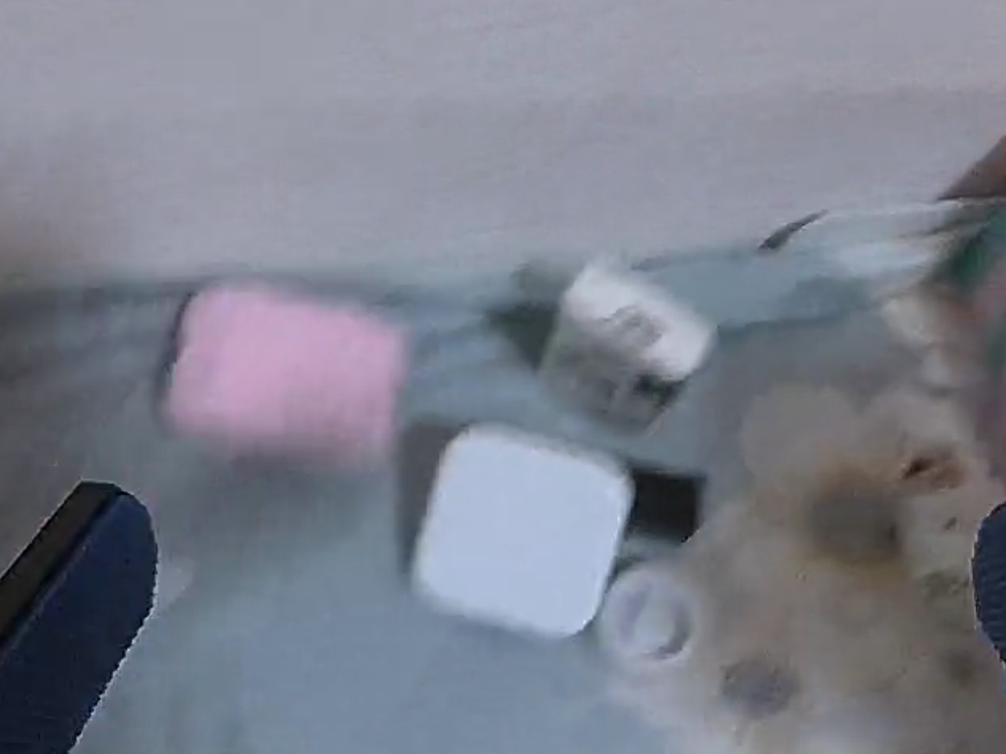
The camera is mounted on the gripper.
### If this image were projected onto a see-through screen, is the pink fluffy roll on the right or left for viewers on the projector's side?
left

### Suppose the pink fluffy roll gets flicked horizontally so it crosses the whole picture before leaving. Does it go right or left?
right

